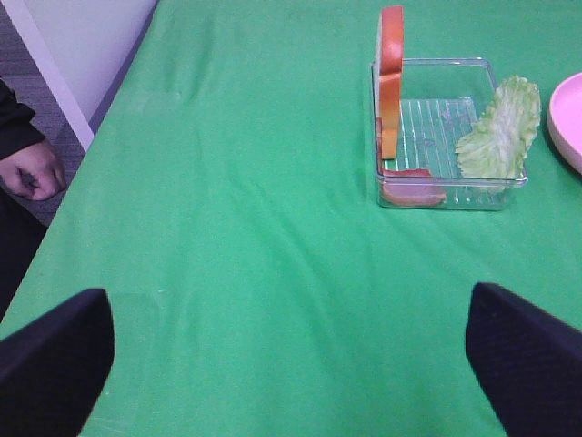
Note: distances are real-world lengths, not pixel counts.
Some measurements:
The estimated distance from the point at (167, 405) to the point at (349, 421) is fourteen centimetres.
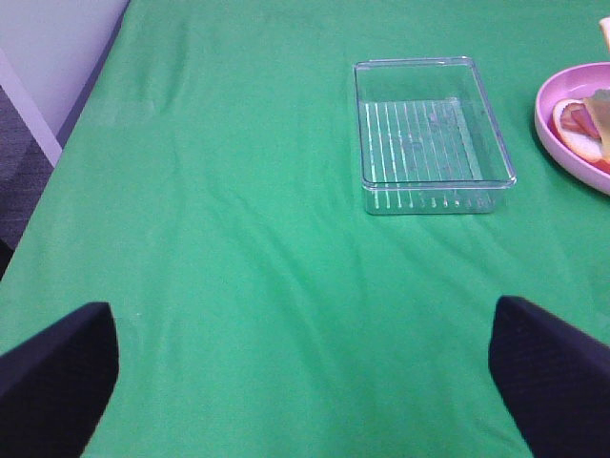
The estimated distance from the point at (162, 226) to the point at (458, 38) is forty-seven centimetres.
